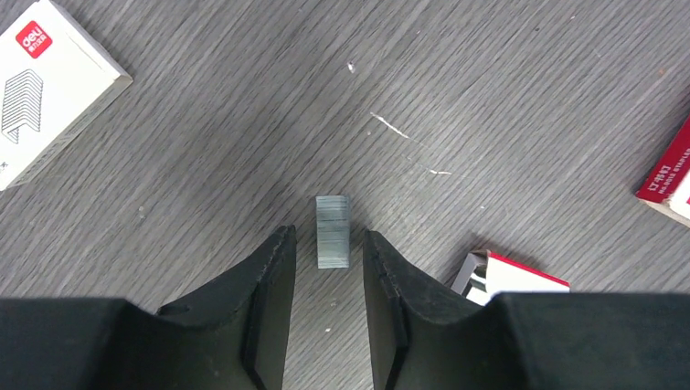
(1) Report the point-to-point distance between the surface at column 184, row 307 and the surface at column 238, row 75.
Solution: 8.9 cm
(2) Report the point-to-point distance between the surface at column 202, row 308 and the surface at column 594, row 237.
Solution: 15.5 cm
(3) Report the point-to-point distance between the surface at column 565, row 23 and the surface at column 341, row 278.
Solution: 12.4 cm
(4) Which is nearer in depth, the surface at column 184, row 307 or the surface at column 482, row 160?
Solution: The surface at column 184, row 307
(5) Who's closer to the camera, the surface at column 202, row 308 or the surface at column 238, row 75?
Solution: The surface at column 202, row 308
